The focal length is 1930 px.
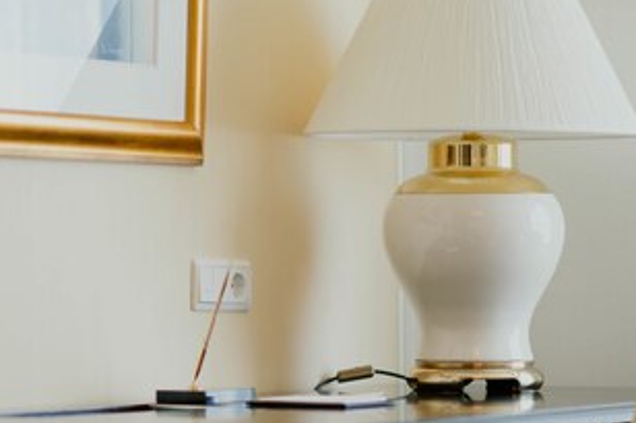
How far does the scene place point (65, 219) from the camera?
279 centimetres

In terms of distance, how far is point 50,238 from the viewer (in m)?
2.77

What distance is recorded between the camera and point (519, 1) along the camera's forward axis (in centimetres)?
306

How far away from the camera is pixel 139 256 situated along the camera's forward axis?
2.93m

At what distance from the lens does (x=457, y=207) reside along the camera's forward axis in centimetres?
303

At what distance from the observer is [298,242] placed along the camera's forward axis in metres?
3.26

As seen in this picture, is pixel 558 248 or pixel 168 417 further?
pixel 558 248

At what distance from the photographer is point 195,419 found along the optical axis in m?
2.48

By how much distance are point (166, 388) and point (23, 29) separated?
624 mm

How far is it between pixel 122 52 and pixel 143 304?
1.26 ft

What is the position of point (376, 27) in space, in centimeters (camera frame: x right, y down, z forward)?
(9, -29, 310)

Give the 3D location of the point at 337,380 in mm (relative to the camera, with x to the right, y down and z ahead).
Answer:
(31, 269, 3055)

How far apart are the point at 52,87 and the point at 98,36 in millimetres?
132

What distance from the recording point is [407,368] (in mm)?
3553

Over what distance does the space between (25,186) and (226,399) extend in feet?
1.37

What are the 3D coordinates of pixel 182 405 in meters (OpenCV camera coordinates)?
(-0.19, 0.28, 2.74)

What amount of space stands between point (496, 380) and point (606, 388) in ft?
1.09

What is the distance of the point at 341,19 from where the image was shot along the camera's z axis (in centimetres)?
341

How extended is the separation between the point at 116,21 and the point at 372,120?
0.44 m

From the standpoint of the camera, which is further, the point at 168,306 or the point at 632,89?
the point at 632,89

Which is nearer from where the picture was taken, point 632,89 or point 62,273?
point 62,273
